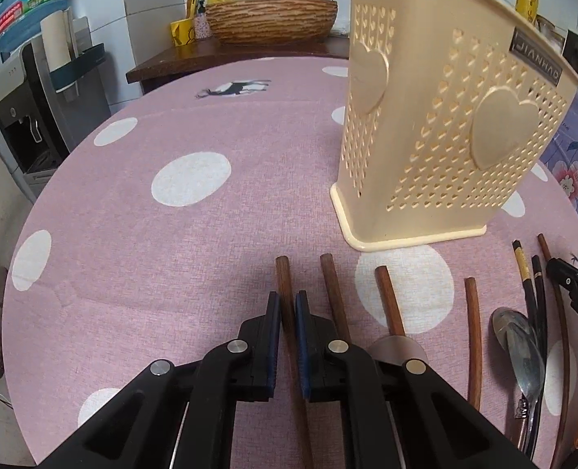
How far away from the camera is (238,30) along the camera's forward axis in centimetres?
46.0

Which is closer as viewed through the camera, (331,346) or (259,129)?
(331,346)

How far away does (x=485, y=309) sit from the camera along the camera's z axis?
0.125m

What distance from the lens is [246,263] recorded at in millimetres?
147

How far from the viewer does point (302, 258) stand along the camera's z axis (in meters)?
0.149

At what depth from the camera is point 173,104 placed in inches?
11.47

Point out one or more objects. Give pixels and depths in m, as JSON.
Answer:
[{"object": "cream basket", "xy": [442, 133], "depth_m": 0.084}, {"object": "brown chopstick", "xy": [283, 280], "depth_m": 0.137}]

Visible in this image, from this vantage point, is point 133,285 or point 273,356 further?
point 133,285

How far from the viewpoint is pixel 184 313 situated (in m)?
0.126

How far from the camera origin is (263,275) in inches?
5.62

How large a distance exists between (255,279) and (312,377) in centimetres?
8.2

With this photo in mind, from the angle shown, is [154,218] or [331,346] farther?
[154,218]

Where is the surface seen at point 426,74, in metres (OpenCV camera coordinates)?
(0.046, -0.054, 0.062)

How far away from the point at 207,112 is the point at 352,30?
0.739 feet

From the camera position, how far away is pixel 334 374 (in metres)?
0.067

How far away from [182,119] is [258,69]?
0.206 m

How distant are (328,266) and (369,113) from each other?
85 millimetres

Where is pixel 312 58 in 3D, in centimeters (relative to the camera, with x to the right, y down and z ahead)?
(4.9, -37.1, 42.9)
